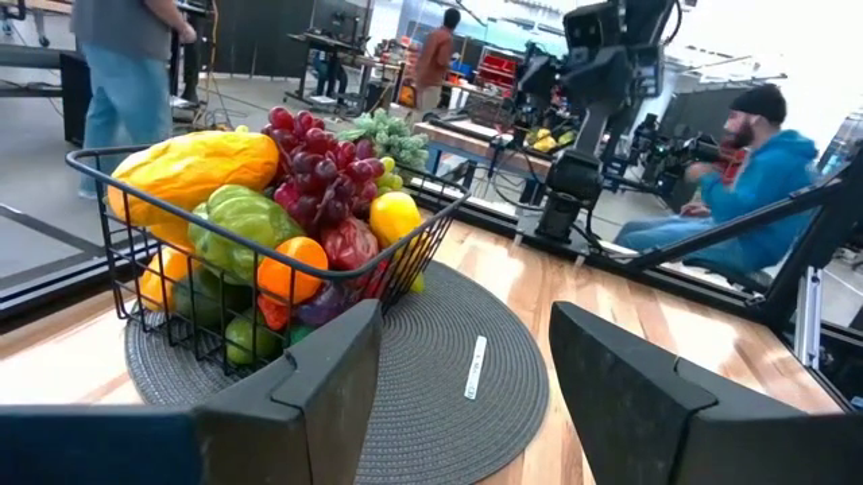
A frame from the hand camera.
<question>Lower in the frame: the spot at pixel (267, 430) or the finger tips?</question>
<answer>the spot at pixel (267, 430)</answer>
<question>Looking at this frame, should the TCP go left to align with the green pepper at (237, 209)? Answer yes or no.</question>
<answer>yes</answer>
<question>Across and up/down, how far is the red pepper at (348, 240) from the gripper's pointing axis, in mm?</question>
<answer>72 millimetres to the left, then 47 millimetres down</answer>
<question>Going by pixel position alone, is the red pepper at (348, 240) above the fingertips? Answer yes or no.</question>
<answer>yes</answer>
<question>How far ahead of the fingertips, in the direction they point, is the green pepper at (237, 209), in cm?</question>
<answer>16.8 centimetres</answer>
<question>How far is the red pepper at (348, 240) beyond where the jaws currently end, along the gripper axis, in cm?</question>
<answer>19.9 centimetres</answer>
